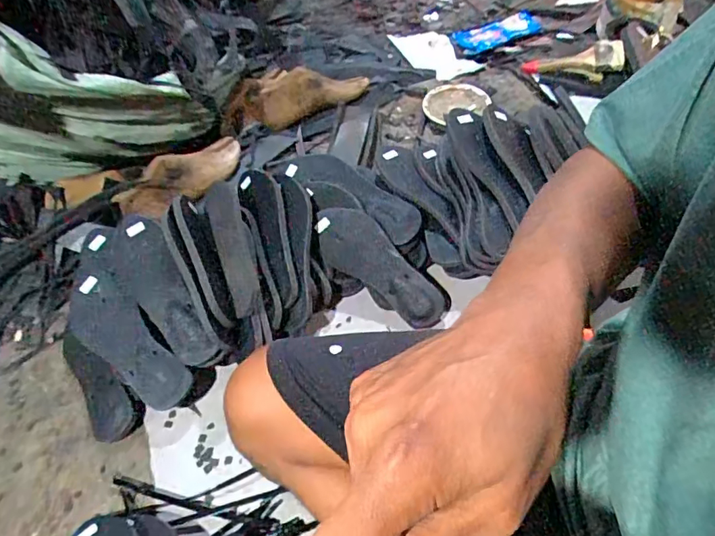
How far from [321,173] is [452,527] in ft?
2.121

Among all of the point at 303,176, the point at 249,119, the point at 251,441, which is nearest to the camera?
the point at 251,441

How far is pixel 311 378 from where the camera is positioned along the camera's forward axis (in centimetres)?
48.3

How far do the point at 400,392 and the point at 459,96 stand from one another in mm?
916

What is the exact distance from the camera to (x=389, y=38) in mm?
1222

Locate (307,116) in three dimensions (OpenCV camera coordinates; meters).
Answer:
(-0.097, -0.299, 0.986)

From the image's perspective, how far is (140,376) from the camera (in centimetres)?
69.5

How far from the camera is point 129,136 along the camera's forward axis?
874mm

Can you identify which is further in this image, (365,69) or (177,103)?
(365,69)

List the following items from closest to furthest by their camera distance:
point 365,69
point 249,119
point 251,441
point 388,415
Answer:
1. point 388,415
2. point 251,441
3. point 249,119
4. point 365,69

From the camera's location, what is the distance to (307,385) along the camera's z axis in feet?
1.566

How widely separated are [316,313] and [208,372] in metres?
0.175

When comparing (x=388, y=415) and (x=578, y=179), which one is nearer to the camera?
(x=388, y=415)

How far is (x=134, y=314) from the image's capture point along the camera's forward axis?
71.5 cm

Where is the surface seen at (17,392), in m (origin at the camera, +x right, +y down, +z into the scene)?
(-0.497, 0.183, 0.755)

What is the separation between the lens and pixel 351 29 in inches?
49.18

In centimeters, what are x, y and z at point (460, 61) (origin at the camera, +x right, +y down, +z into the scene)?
(23.8, -47.4, 112.6)

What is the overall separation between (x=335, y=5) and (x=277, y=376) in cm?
115.0

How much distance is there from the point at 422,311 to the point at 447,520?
1.832 feet

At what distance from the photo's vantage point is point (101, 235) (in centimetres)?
77.1

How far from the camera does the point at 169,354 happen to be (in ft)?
2.268

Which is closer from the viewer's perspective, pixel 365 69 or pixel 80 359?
pixel 80 359

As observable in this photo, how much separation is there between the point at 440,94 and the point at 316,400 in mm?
750
